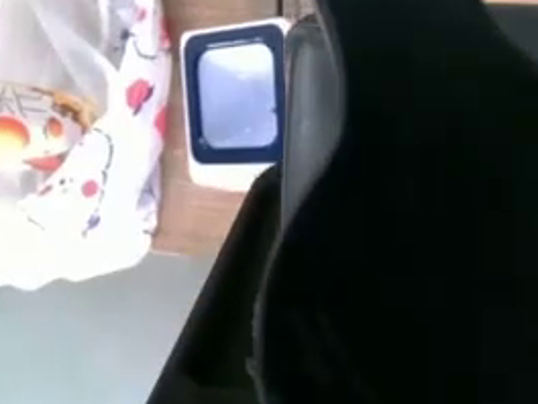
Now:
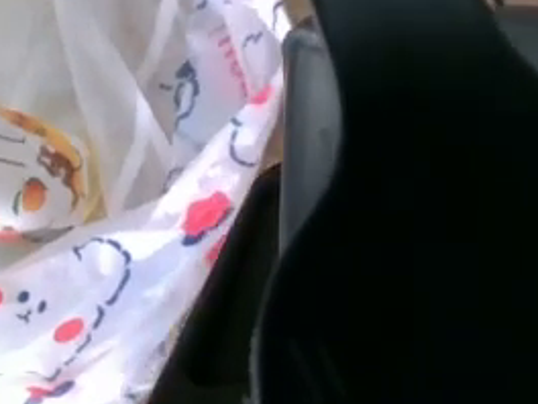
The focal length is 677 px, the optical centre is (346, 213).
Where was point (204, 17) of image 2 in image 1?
[124, 0]
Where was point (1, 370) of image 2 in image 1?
[62, 223]
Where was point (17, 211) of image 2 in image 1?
[47, 136]
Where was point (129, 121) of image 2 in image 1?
[103, 78]
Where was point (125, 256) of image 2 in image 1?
[106, 137]
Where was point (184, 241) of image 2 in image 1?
[133, 114]
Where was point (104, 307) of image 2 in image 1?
[105, 170]
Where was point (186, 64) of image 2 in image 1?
[125, 30]
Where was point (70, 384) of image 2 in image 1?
[100, 219]
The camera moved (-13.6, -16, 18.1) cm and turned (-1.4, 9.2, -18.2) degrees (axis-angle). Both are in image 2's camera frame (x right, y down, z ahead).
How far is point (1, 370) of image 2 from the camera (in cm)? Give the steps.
Match in image 1: (62, 223)
Lens distortion: small
Without the rotation = (62, 223) rotated by (1.4, -9.2, 18.2) degrees = (-60, 92)
Parallax in y = 92 - 370 = -278 px
Pixels from centre = 92 - 213 = -121 px
Depth = (focal length × move down - pixels from centre × move ahead) / parallax = (677 × (-16) - (-121) × 18.1) / (-278) = (-10832 - (-2190.1)) / (-278) = -8641.9 / (-278) = 31.1 cm
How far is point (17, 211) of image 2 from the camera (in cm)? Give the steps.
Match in image 1: (47, 136)
Lens distortion: small
Without the rotation = (47, 136) rotated by (1.4, -9.2, 18.2) degrees = (-47, -4)
Parallax in y = -4 - 211 = -215 px
Pixels from centre = -4 - 213 = -217 px
Depth = (focal length × move down - pixels from centre × move ahead) / parallax = (677 × (-16) - (-217) × 18.1) / (-215) = (-10832 - (-3927.7)) / (-215) = -6904.3 / (-215) = 32.1 cm
